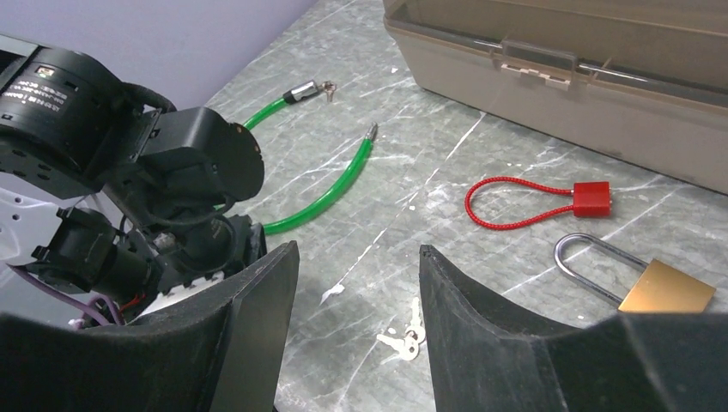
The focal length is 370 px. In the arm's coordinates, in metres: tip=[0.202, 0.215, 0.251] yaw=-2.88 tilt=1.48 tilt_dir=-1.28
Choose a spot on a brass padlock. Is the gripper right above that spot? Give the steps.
Brass padlock: at (668, 292)
Where the gripper would land: (457, 368)
Gap right in the picture ≈ 0.178 m
Gap up in the picture ≈ 0.043 m
Picture right, in the arm's axes = (cos(yaw), sin(yaw)) = (cos(-2.88), sin(-2.88)) = (-0.966, -0.259)
Picture up, in the arm's axes = (-sin(yaw), cos(yaw)) = (0.259, -0.966)
Move = gap right × picture right + gap up × picture up = 0.178 × (-0.966, -0.259) + 0.043 × (0.259, -0.966) = (-0.161, -0.088) m
Goal = tip + move = (0.202, 0.215) + (-0.161, -0.088) = (0.041, 0.127) m
Distance to move = √((-0.161)² + (-0.088)²) = 0.183 m
Lined up (within 0.02 m)? 0.183 ≥ 0.02, so no
